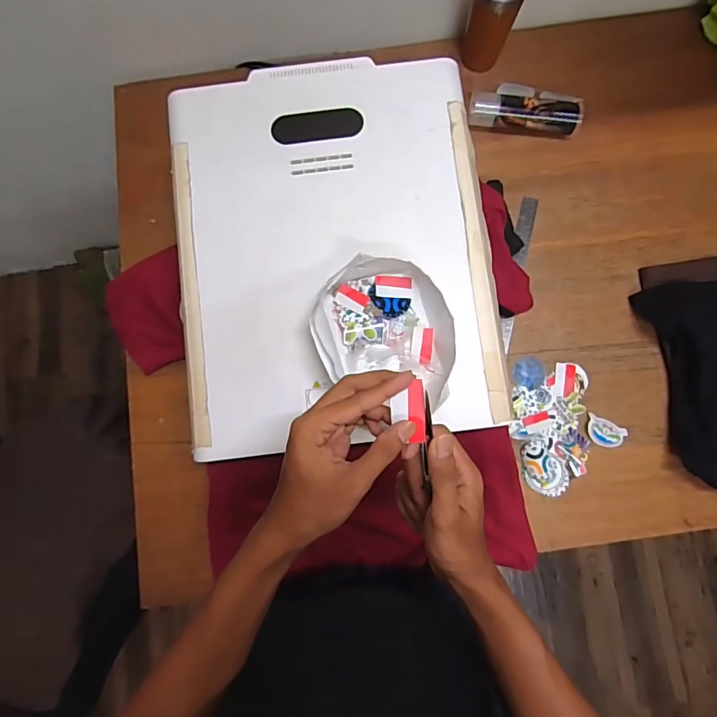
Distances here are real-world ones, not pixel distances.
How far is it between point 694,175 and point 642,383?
0.373 meters

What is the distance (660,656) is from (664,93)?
1.608 m

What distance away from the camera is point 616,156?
0.765m

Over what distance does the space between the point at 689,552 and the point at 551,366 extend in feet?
3.991

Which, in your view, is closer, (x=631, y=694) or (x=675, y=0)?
(x=675, y=0)

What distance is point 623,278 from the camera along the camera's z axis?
0.733 metres

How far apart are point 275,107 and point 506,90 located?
1.354 ft

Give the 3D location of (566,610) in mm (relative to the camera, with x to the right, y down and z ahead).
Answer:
(667, 808, 1410)

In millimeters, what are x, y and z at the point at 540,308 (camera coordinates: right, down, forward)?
(300, -83, 726)

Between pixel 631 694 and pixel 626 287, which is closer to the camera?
pixel 626 287

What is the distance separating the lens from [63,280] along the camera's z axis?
1565 mm

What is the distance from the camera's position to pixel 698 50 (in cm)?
79.2

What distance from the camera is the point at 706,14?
0.781m

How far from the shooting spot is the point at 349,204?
57.7 centimetres

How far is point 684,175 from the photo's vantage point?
0.754m

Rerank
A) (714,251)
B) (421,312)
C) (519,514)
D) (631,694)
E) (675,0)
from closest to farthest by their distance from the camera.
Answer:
(421,312), (519,514), (714,251), (675,0), (631,694)

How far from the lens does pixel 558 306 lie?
2.393 feet

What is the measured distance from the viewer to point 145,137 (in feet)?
2.548

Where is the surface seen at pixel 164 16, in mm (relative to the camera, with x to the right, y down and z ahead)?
(-337, -592, 762)

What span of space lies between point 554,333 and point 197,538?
2.159ft

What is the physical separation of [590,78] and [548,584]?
139.6 cm

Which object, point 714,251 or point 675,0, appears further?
point 675,0

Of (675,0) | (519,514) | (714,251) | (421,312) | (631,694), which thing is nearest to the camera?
(421,312)
